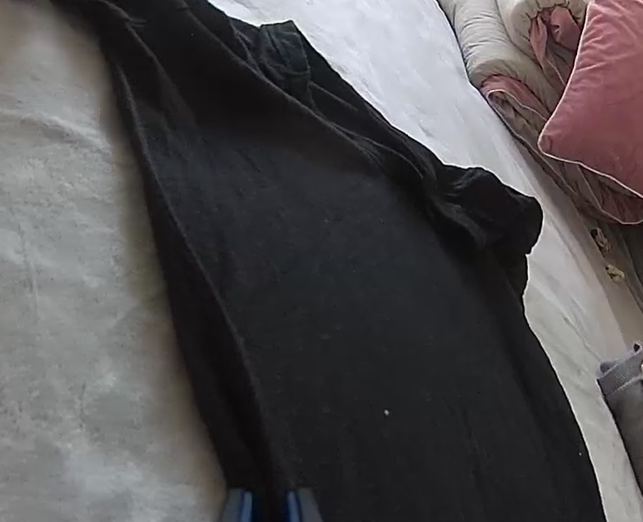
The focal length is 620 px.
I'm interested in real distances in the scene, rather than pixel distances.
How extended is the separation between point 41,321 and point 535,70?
1.03m

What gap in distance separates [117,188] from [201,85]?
8.1cm

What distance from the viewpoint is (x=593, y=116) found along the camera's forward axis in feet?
2.86

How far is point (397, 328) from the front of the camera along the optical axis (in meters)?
0.28

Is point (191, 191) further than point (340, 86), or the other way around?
point (340, 86)

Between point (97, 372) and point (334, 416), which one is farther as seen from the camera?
point (334, 416)

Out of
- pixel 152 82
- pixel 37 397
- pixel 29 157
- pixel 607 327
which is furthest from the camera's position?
pixel 607 327

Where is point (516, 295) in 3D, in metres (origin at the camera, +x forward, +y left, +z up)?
(0.416, -0.135, -0.021)

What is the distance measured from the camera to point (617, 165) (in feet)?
2.91

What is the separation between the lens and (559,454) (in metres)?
0.34

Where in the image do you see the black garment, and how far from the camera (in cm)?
(341, 302), 25.4 cm

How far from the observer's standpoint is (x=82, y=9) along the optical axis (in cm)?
22.7

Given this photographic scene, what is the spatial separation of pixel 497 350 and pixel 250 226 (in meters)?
0.20

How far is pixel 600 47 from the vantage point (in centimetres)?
88.1

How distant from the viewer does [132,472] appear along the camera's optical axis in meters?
0.14

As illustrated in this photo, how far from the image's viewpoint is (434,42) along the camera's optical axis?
0.94 meters

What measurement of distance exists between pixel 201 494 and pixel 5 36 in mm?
169

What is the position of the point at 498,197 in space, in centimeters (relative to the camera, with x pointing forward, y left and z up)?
(44.6, -13.0, 4.9)
